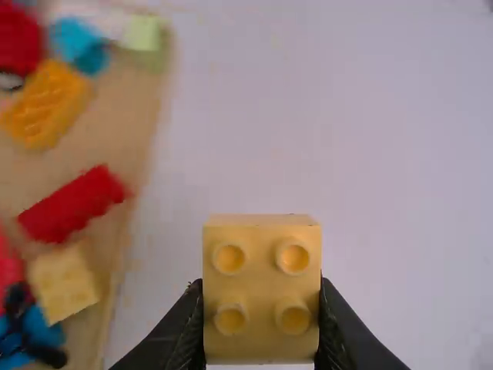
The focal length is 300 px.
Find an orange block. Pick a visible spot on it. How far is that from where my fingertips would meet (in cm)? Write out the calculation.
Where the fingertips would meet: pixel (254, 297), depth ≈ 9.5 cm
Orange block: pixel (46, 104), depth ≈ 22.5 cm
Ahead = object depth − fingertip depth = 22.5 − 9.5 = 13.0 cm
Right of the fingertips ≈ -15.6 cm
Down from the fingertips ≈ -9.7 cm
Straight-line distance = √(ahead² + right² + down²) = √(13.0² + (-15.6)² + (-9.7)²) = 22.5 cm
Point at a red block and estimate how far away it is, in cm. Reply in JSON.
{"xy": [73, 203], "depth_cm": 20.9}
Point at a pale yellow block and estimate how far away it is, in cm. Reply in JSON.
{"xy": [262, 289], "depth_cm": 8.0}
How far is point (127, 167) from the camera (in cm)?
24.4
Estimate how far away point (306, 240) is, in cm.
8.1
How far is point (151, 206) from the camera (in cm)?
24.2
